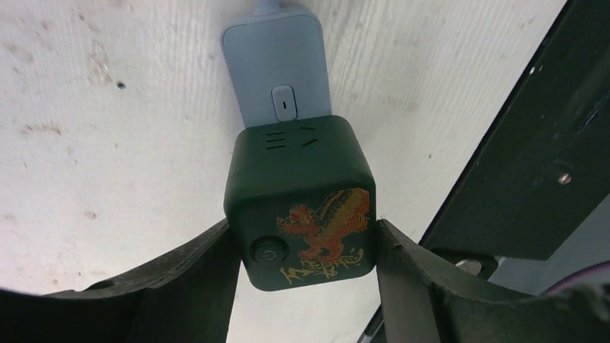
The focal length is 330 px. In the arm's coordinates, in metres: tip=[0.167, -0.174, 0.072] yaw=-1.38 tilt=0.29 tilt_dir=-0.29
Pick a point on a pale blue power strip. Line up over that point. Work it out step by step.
Pale blue power strip: pixel (273, 39)
Where the gripper would land: (308, 223)
Offset right in the image ≈ -0.009 m
Offset up in the image ≈ 0.068 m
Image right, in the arm's axes = (cos(yaw), sin(yaw)) = (cos(-1.38), sin(-1.38)) = (0.190, -0.982)
Image up, in the arm's axes = (-sin(yaw), cos(yaw)) = (0.982, 0.190)
Move = offset right * image right + offset up * image up = -0.009 * (0.190, -0.982) + 0.068 * (0.982, 0.190) = (0.065, 0.022) m
Target = tip + move = (0.167, -0.174) + (0.065, 0.022) = (0.232, -0.152) m
Distance to move = sqrt(0.065^2 + 0.022^2) = 0.069 m
Already lined up (within 0.02 m)? 0.069 >= 0.02, so no
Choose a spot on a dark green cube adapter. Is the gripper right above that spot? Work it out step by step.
Dark green cube adapter: pixel (300, 186)
Where the gripper would land: (308, 223)
Offset right in the image ≈ -0.003 m
Offset up in the image ≈ 0.030 m
Image right, in the arm's axes = (cos(yaw), sin(yaw)) = (cos(-1.38), sin(-1.38)) = (0.190, -0.982)
Image up, in the arm's axes = (-sin(yaw), cos(yaw)) = (0.982, 0.190)
Move = offset right * image right + offset up * image up = -0.003 * (0.190, -0.982) + 0.030 * (0.982, 0.190) = (0.029, 0.009) m
Target = tip + move = (0.167, -0.174) + (0.029, 0.009) = (0.196, -0.165) m
Distance to move = sqrt(0.029^2 + 0.009^2) = 0.030 m
Lined up (within 0.02 m)? 0.030 >= 0.02, so no
